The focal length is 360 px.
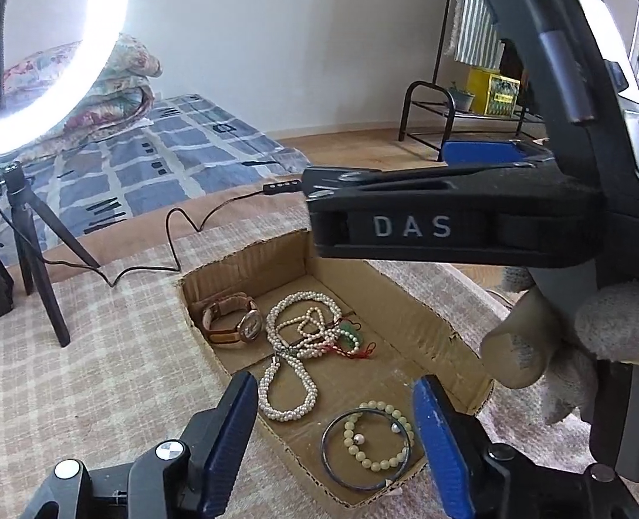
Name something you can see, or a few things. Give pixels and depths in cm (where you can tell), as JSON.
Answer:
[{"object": "box", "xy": [455, 342], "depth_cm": 29.3}, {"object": "lit ring light", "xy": [9, 31]}, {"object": "bead bracelet", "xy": [379, 436]}, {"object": "watch", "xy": [235, 321]}, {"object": "checked cover", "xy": [39, 418], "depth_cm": 24.4}, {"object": "pearl necklace", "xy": [294, 365]}]

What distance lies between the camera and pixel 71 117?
0.815 metres

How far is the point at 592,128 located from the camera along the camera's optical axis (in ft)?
0.220

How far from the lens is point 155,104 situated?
125.8 centimetres

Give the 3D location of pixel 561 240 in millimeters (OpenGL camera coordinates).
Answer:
(57, 6, -72)

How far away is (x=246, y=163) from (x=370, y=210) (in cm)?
69.5

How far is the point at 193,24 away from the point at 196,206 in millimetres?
1198

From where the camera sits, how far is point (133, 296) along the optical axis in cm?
38.8

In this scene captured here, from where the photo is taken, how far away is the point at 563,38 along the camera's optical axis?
6.2cm

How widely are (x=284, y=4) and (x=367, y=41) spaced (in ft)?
1.763

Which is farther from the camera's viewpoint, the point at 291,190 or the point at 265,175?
the point at 265,175

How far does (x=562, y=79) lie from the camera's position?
67 mm

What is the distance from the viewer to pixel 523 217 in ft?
0.255

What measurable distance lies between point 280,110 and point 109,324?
160.9cm

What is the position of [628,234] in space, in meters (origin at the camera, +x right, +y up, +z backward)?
(0.076, 0.008, -0.065)

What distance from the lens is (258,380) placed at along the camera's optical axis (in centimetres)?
30.9

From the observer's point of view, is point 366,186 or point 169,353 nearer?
point 366,186
